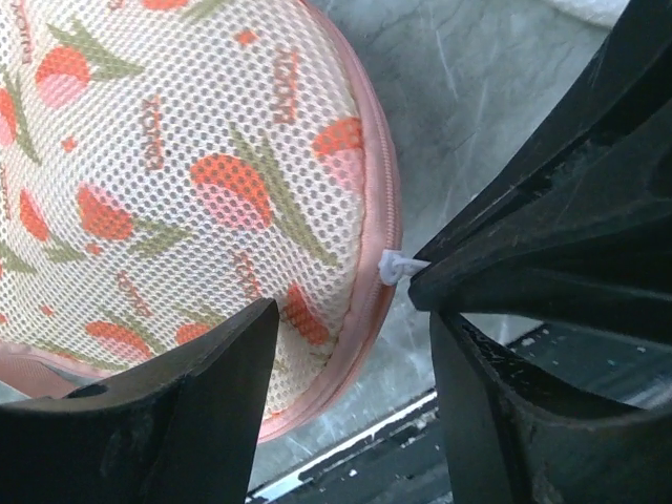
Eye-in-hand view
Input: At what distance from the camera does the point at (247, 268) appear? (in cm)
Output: 14.8
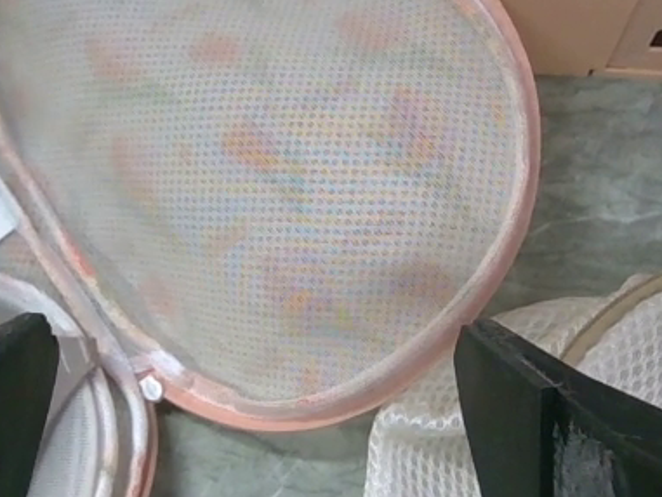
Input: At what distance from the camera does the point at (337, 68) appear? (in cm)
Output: 26.7
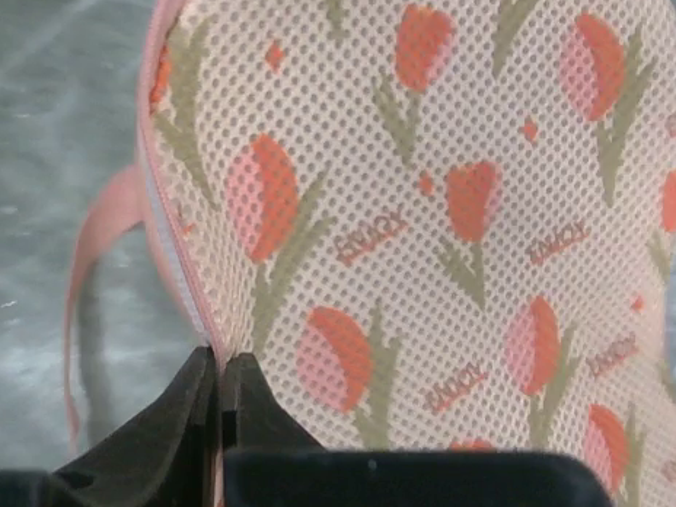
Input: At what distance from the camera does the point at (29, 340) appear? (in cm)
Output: 23.5
